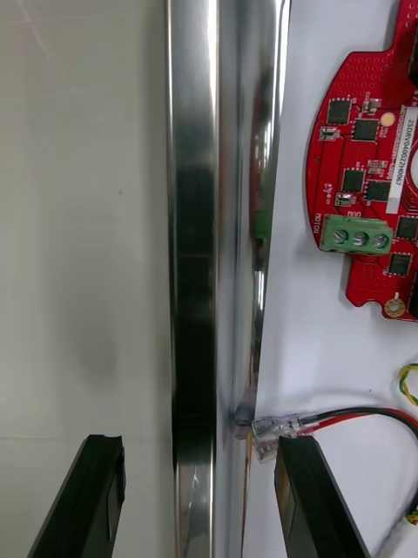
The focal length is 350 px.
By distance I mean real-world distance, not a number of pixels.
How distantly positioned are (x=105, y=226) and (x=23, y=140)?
34mm

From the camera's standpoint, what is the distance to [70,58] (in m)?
0.095

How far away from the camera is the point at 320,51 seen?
0.092m

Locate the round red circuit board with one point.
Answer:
(366, 175)

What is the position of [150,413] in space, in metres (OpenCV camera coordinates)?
(-0.019, 0.049, 0.124)

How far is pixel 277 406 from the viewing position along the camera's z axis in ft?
0.394

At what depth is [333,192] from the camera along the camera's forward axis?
10.0 cm

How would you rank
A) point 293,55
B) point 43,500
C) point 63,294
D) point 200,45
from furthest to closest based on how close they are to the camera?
point 43,500, point 63,294, point 293,55, point 200,45

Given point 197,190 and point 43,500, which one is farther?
point 43,500

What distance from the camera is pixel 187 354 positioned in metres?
0.082

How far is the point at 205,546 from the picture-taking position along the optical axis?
9.7 centimetres

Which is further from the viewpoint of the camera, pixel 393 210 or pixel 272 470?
pixel 272 470

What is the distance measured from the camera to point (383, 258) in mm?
102

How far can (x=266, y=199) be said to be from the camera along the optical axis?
0.102 metres

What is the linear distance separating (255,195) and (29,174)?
69 millimetres

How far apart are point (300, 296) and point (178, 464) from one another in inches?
2.39

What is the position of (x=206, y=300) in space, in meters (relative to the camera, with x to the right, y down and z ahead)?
(0.001, 0.005, 0.079)

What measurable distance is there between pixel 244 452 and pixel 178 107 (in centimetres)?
11.4
